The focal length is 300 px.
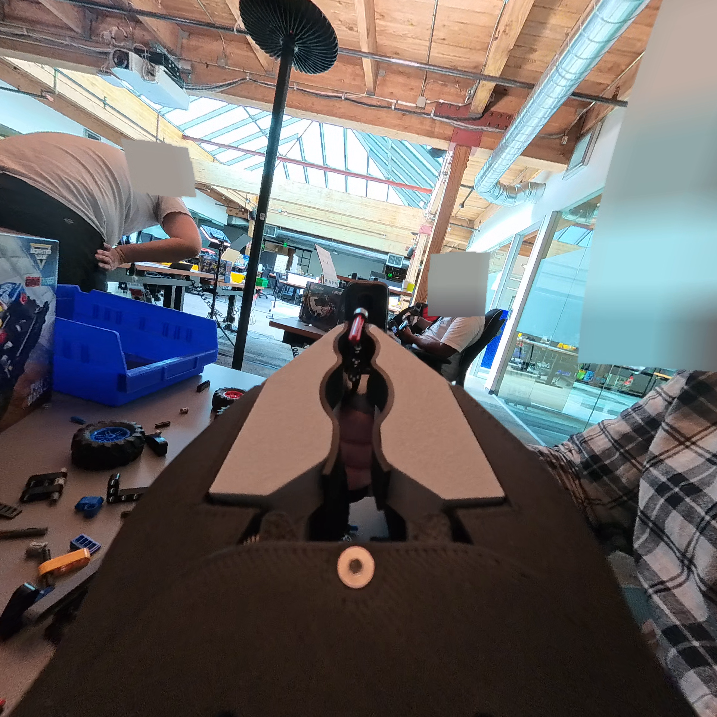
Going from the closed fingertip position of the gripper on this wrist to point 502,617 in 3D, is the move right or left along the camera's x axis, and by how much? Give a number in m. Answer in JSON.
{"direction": "right", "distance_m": 0.021}

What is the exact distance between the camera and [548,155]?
3.482 m

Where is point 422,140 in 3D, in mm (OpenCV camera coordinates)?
(777, -2659, 3671)

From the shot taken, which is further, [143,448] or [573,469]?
[573,469]

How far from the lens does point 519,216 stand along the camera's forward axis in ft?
14.792

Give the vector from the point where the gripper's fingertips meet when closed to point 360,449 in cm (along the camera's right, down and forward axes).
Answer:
(0.1, 8.4, 7.4)

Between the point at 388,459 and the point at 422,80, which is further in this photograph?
the point at 422,80

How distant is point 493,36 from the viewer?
2.702 m

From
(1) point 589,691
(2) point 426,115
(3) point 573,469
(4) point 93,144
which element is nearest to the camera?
(1) point 589,691

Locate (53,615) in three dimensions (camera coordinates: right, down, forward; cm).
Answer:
(-16.8, 14.2, 16.6)

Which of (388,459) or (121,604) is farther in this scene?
(388,459)

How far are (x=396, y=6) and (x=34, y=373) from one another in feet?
13.313

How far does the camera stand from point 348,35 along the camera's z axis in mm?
3149

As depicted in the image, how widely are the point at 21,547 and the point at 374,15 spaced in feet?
14.086

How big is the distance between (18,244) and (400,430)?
39.8 cm

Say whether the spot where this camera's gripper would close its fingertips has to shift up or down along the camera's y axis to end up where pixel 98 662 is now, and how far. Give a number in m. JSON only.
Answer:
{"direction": "down", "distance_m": 0.056}

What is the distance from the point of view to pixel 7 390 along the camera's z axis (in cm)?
29.1

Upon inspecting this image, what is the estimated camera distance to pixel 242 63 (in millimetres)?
3711

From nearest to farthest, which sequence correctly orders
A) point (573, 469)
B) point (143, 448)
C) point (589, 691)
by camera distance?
point (589, 691) < point (143, 448) < point (573, 469)

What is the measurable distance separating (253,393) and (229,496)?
0.034m

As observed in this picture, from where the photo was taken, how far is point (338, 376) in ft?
0.335

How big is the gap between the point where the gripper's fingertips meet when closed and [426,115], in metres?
4.351

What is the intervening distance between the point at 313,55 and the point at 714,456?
6.093 feet

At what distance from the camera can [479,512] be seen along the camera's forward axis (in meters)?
0.061

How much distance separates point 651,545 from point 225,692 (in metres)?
0.352

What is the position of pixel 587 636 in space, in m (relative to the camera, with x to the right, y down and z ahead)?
(0.032, 0.039, 0.042)

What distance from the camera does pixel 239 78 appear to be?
3688 millimetres
